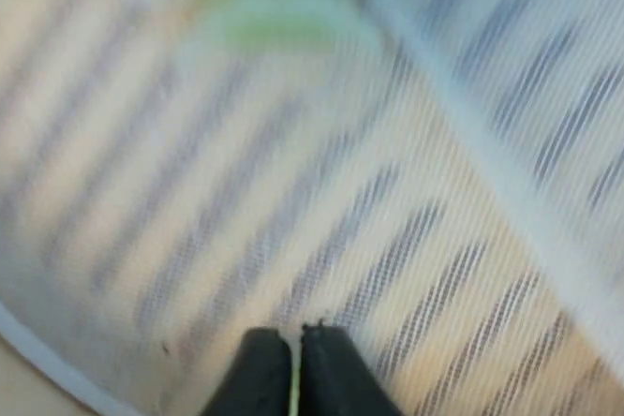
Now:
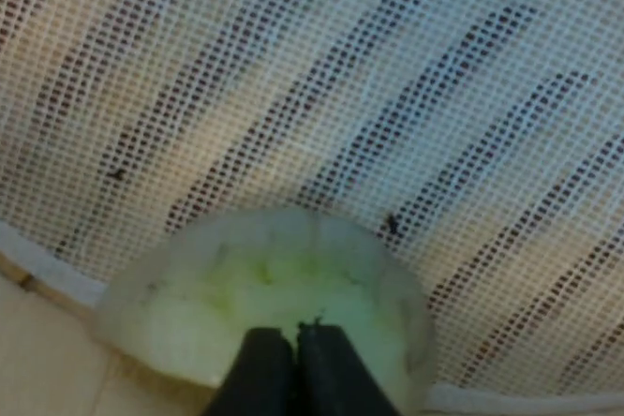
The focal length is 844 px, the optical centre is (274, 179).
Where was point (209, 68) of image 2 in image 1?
[232, 276]
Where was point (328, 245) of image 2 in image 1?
hidden
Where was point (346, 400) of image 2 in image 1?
on the gripper
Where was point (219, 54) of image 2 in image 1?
[237, 266]
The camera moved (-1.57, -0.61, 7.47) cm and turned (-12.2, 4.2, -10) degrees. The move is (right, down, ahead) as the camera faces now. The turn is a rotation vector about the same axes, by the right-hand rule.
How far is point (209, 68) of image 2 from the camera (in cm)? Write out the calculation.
Match in image 1: (232, 276)
Lens distortion: small
Corrected for the turn = (232, 276) rotated by (12.2, -4.2, 10) degrees = (169, 82)
Shift in x = 169 - 209 = -40 px
Pixels from centre = 169 - 274 = -105 px
Depth = (focal length * move right - pixels from centre * move ahead) / shift = (844 * (-1.57) - (-105) * 7.47) / (-40) = (-1325.08 - (-784.35)) / (-40) = -540.73 / (-40) = 13.5 cm
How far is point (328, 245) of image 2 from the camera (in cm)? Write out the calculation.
Match in image 1: hidden, so can't triangulate
Estimated depth ≈ 13.5 cm
